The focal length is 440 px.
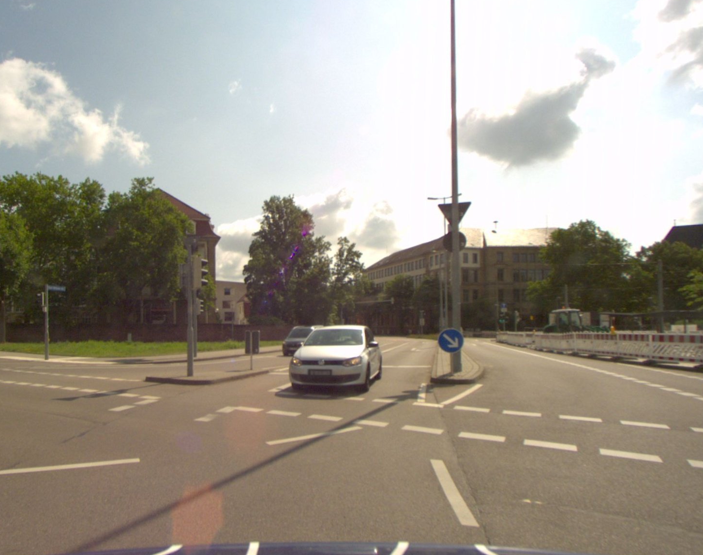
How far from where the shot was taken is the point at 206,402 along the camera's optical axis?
27.4 feet

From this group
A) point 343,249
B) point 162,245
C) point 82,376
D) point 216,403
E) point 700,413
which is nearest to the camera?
point 216,403

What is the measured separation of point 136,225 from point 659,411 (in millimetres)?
46096

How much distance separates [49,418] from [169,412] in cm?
203

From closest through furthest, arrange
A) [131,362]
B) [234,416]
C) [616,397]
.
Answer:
1. [234,416]
2. [616,397]
3. [131,362]

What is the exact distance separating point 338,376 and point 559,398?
14.5 ft

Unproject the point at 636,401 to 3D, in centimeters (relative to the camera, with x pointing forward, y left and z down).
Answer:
(978, -532, 248)

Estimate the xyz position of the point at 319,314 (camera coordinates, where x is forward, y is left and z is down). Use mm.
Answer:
(61312, 4963, 5233)

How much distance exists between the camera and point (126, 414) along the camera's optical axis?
693cm

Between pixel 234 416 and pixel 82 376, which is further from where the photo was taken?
pixel 82 376

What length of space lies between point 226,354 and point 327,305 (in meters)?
38.1

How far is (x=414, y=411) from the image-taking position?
782cm

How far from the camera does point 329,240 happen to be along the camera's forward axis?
71151 mm

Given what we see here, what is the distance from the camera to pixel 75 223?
155ft

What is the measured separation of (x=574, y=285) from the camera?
3413 inches

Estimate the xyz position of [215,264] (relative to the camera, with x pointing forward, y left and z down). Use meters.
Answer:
(63.55, 20.77, -2.01)

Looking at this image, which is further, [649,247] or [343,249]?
[649,247]

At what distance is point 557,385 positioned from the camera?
1197cm

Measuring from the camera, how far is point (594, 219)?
299 feet

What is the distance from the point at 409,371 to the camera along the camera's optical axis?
14885 mm

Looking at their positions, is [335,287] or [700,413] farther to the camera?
[335,287]

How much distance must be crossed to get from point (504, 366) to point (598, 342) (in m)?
7.58

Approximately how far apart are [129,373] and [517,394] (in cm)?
1197
